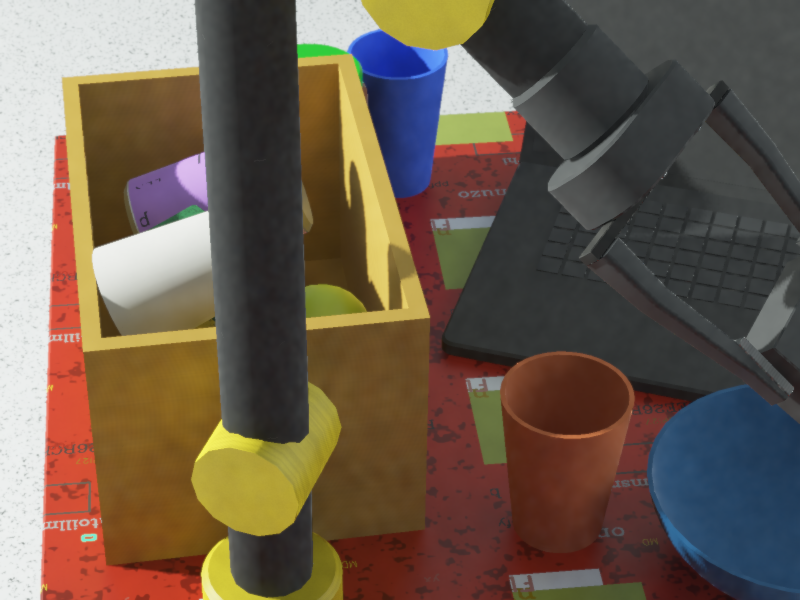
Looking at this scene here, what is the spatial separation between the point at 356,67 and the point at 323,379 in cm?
34.9

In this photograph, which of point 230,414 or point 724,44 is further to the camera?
point 724,44

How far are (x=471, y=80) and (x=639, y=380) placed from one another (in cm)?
165.0

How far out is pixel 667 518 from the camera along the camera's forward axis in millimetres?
1213

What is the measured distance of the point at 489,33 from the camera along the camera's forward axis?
0.93m

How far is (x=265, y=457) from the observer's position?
111.3cm

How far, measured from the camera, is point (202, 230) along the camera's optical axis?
47.59 inches

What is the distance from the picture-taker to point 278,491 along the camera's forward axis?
112.3cm

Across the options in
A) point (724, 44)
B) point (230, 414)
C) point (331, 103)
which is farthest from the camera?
point (724, 44)

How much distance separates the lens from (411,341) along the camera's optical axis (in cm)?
119.6

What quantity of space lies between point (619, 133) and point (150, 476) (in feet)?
1.40

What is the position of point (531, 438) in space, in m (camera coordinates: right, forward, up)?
(0.078, 1.212, -0.082)

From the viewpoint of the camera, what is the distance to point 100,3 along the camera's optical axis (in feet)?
10.39

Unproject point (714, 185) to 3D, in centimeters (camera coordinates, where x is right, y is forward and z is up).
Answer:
(24.1, 156.8, 8.8)

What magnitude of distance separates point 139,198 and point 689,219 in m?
0.43

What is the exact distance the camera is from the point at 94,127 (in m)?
1.41

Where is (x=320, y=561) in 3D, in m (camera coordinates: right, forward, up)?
(-0.047, 1.219, -0.156)

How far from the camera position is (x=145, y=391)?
1185mm

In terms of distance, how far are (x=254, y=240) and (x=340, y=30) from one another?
210.5cm

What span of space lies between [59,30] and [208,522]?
6.442ft

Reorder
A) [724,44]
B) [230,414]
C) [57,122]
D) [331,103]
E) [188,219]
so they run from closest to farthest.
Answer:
1. [230,414]
2. [188,219]
3. [331,103]
4. [724,44]
5. [57,122]

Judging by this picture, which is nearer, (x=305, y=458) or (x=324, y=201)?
(x=305, y=458)
